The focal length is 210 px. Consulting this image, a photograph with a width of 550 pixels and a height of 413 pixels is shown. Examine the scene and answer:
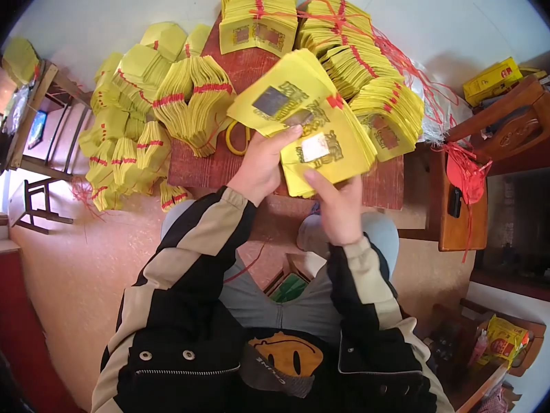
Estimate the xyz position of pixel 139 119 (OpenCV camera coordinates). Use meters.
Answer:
(-0.662, -0.424, 0.803)

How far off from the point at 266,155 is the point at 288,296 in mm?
434

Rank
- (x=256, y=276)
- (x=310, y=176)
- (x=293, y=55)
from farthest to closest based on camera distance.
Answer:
(x=256, y=276) → (x=310, y=176) → (x=293, y=55)

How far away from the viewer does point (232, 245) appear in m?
0.338

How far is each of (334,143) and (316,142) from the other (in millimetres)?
32

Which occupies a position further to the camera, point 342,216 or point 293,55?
point 342,216

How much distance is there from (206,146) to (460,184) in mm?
853

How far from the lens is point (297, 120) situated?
1.028 ft

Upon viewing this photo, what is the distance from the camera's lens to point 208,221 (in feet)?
0.976

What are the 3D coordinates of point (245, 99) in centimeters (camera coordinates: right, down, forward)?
(-4.1, -14.7, 26.2)

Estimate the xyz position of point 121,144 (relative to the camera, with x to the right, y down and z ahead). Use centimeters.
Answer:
(-58.6, -23.7, 62.1)

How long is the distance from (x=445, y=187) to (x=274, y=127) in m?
0.678

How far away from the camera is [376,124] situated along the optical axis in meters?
0.440

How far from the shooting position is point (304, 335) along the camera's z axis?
1.240 feet

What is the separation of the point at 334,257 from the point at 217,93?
35.1 centimetres

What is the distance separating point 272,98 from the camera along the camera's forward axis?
0.261m

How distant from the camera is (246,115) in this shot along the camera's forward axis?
284mm

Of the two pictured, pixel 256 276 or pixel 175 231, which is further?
pixel 256 276

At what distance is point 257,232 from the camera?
0.901 m

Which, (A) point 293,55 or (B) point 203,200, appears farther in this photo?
(B) point 203,200

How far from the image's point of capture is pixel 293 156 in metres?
0.328

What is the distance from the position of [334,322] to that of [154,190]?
92.2cm

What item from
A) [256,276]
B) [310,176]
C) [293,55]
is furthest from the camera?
[256,276]
